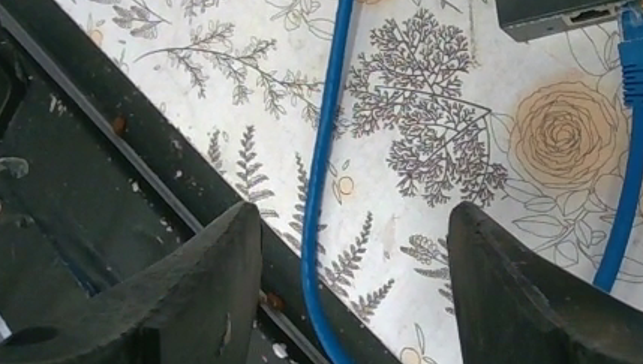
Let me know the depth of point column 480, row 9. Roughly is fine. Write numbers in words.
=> twenty-four centimetres
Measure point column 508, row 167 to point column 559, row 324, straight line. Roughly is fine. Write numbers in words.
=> seventeen centimetres
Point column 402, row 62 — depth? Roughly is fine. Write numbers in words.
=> twenty-six centimetres
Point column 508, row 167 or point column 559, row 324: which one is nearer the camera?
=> point column 559, row 324
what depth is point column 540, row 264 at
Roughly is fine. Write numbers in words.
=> ten centimetres
